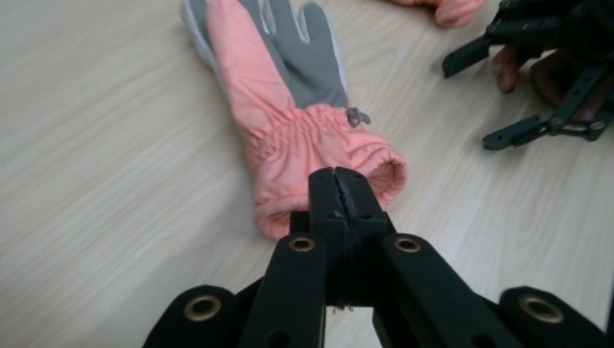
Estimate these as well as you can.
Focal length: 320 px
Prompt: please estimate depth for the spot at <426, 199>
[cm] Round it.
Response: 23

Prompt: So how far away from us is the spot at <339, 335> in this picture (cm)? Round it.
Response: 18

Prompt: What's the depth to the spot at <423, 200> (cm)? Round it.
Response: 23

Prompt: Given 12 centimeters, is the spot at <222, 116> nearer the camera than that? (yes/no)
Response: No

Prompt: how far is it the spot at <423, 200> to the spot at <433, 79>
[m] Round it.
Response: 0.13

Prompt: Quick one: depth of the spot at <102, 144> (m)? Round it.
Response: 0.21

